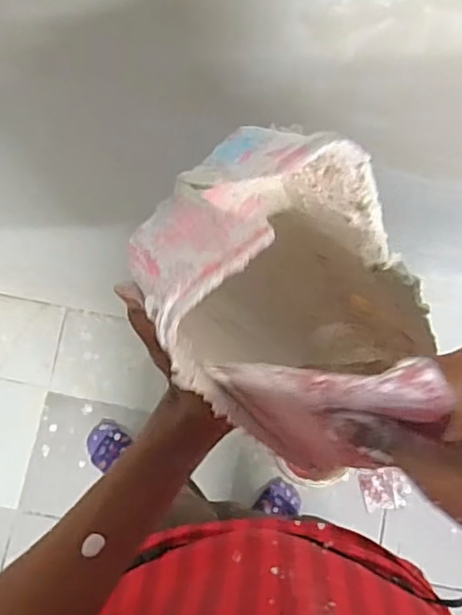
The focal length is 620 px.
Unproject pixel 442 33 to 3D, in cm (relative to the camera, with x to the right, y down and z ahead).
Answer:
(15.1, -19.2, 45.0)

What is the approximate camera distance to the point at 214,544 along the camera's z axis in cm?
50.6

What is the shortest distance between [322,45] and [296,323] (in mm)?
227

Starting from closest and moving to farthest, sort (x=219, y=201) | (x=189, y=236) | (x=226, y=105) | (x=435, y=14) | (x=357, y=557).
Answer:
(x=189, y=236) < (x=219, y=201) < (x=435, y=14) < (x=357, y=557) < (x=226, y=105)

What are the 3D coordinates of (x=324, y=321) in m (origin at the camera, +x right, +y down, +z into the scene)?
(0.062, 0.010, 0.402)

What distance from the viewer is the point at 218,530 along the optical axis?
55.1 centimetres

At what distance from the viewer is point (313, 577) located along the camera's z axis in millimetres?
440

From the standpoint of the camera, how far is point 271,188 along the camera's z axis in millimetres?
340

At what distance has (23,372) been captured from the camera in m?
1.520

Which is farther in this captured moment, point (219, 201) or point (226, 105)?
point (226, 105)

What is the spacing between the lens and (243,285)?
40.0 centimetres

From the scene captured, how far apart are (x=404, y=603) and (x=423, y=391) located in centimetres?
28.4

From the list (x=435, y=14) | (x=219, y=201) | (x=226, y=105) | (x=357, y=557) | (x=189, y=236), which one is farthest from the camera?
(x=226, y=105)

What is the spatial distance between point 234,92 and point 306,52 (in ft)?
0.274

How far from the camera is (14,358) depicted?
1530 mm

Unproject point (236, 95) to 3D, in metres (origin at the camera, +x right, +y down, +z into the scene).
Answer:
(0.006, -0.185, 0.569)

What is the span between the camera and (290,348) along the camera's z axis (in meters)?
0.419

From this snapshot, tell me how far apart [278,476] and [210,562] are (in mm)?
985

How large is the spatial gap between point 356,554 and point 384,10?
1.416 ft

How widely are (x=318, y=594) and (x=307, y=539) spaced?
0.342 ft

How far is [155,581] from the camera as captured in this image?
45.6 centimetres
